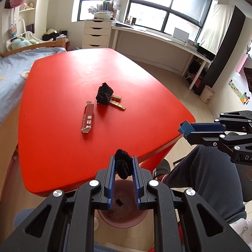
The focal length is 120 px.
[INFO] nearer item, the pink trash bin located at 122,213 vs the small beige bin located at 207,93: the pink trash bin
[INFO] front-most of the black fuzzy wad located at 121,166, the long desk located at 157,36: the black fuzzy wad
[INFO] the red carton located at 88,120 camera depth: 0.25 meters
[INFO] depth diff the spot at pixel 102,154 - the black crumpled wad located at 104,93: -0.07 meters
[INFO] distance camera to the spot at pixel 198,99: 1.53 meters
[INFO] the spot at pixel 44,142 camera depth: 0.21 meters
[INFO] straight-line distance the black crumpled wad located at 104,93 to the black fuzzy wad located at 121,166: 0.23 meters
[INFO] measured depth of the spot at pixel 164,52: 1.70 meters
